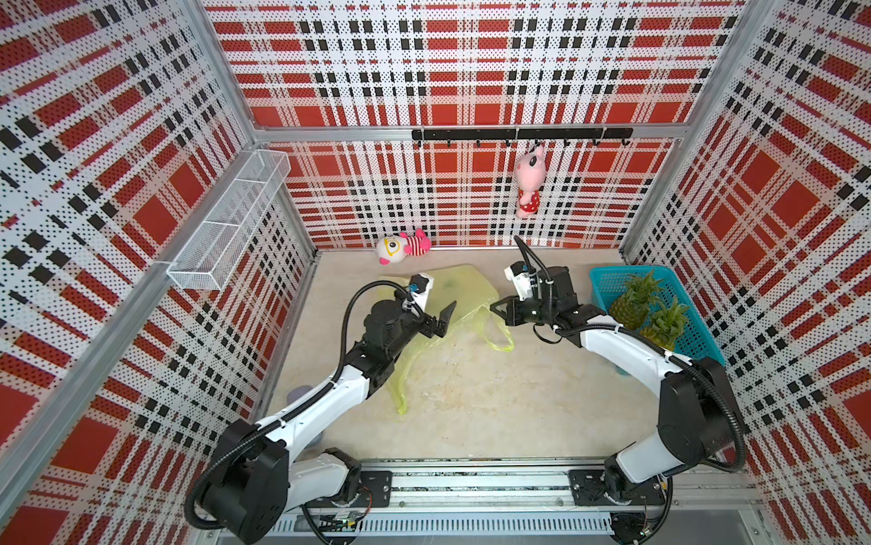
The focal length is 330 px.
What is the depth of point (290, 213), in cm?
109.9
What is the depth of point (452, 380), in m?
0.91
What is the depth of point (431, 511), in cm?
72.4
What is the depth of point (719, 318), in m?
0.85
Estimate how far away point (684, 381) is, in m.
0.45
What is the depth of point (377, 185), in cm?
107.6
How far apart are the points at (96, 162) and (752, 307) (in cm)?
129.3
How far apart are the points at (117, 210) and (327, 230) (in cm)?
66.7
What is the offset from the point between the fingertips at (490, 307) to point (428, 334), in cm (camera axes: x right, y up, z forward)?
-14.9, -4.9, -12.3
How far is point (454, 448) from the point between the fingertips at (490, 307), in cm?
35.6
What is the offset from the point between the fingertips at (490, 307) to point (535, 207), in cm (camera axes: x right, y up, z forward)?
15.2, 29.3, 15.7
